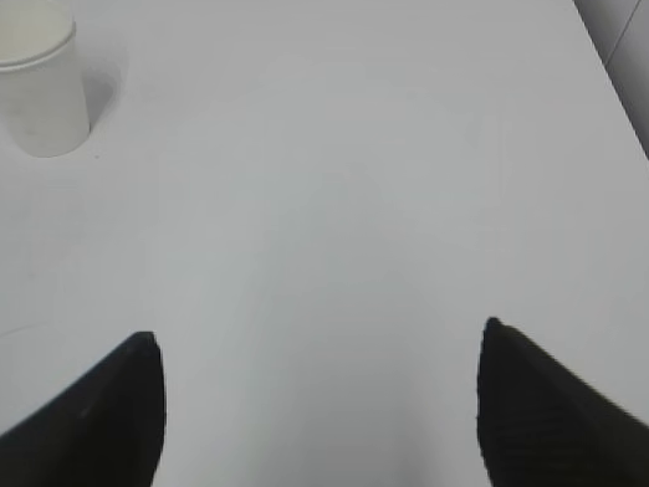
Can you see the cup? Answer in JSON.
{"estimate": true}

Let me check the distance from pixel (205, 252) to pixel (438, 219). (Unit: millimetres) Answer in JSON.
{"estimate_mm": 160}

